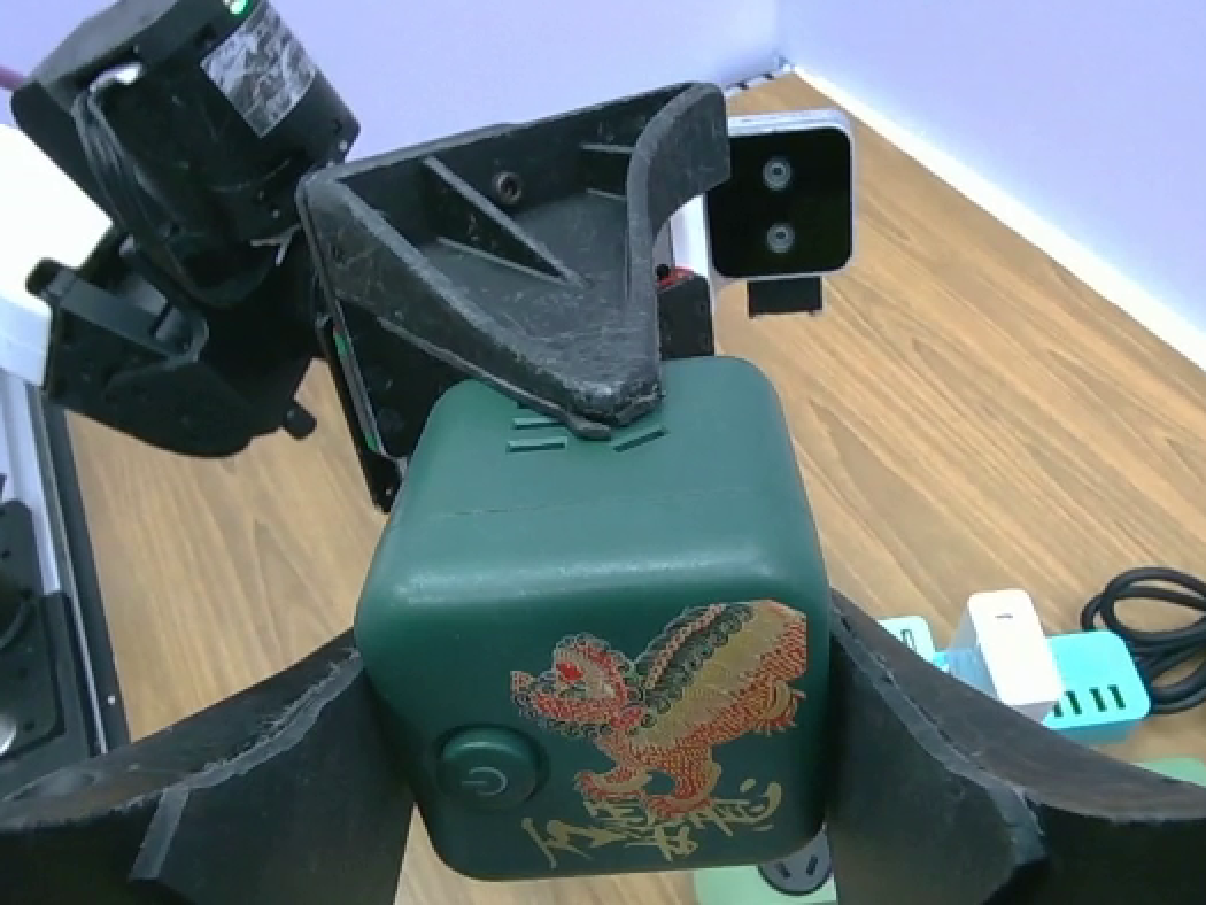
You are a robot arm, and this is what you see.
After a 180-degree roll of the camera about its lens axis, is the dark green cube adaptor pictured to the right or left of the white adapter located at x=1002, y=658?
(A) left
(B) right
Answer: B
After releasing the white adapter, which way in the camera image should the wrist move to get to the dark green cube adaptor, left or right?
(A) right
(B) left
Answer: B
With only the camera's flash lighting them and equally reflective surfaces, which should I tell someone will look dimmer, the dark green cube adaptor or the white adapter?
(A) the dark green cube adaptor
(B) the white adapter
Answer: B
